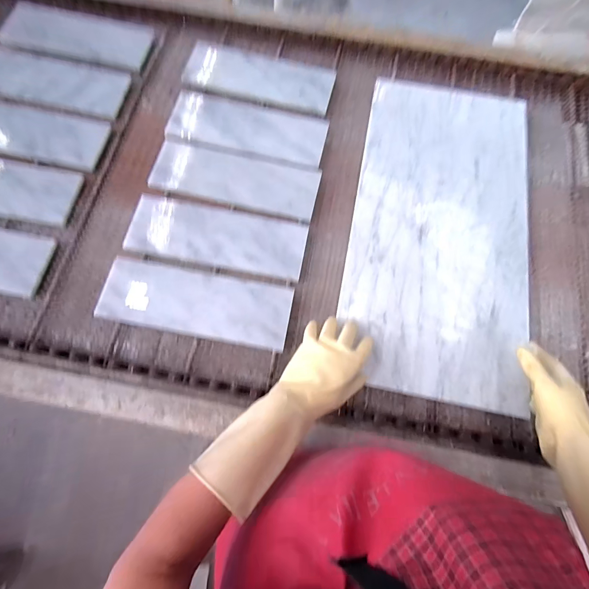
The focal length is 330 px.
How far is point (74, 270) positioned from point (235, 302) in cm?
28.3

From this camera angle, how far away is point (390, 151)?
63.8cm

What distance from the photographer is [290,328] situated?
0.54 metres

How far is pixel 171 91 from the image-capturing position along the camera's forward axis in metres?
0.68

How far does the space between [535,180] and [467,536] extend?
733mm

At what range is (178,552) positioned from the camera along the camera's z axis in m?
0.30

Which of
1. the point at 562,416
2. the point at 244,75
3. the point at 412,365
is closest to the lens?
the point at 562,416

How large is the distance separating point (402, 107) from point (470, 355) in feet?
1.70

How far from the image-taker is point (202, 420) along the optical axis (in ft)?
1.62

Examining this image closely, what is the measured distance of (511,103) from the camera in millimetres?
681

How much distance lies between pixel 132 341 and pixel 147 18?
73.6 cm

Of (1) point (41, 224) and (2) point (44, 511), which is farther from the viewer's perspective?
(2) point (44, 511)

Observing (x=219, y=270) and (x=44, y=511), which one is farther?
(x=44, y=511)

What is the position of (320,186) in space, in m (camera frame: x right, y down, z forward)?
(0.051, -0.211, 0.634)

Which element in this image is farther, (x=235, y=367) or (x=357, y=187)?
(x=357, y=187)

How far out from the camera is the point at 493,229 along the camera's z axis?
591 mm

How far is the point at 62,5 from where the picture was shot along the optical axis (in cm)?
73.2

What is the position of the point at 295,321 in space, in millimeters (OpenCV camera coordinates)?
(2, 46, 550)

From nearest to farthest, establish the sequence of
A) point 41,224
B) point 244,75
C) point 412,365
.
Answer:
point 412,365 < point 41,224 < point 244,75

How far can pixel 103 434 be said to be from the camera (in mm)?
1217

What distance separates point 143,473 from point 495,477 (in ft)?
4.03

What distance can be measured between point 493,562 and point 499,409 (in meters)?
0.35

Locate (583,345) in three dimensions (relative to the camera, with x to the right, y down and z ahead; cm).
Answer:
(50.4, 8.9, 56.8)
